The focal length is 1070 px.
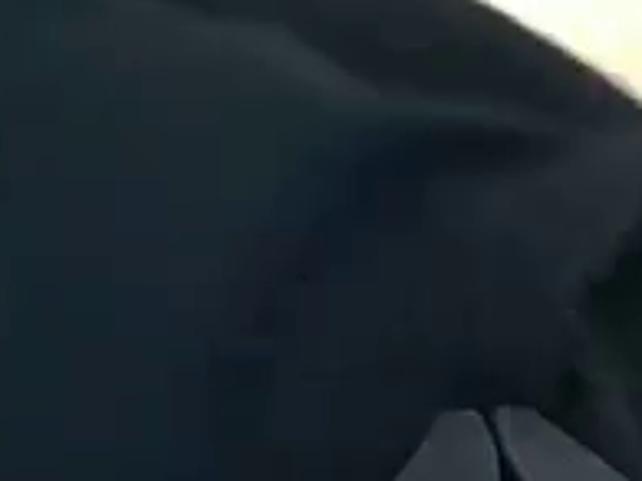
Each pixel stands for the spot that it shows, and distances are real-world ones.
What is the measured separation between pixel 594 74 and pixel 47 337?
9.6 centimetres

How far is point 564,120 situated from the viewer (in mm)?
172

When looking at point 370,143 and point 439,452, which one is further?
point 370,143

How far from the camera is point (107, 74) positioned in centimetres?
17.4

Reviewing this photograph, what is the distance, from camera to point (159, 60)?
0.576 ft

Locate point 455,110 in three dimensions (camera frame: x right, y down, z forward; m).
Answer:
(0.022, -0.020, 0.170)

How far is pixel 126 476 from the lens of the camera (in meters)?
0.151

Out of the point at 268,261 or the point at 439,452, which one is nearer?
the point at 439,452

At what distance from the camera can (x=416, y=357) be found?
0.156 meters

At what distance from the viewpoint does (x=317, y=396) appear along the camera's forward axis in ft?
0.508

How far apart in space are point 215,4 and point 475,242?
0.061m

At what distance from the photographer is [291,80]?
173 mm

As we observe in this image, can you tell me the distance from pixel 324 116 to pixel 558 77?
39 mm

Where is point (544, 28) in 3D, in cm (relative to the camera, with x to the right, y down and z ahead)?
(3.9, -3.7, 18.7)

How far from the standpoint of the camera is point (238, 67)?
17.5 cm

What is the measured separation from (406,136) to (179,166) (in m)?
0.035

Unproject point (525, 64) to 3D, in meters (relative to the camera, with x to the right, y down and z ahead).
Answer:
(0.034, -0.029, 0.177)

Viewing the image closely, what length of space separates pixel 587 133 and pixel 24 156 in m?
0.088

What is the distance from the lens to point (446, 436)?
9.5cm

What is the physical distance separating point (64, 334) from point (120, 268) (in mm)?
13

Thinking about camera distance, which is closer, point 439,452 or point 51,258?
point 439,452
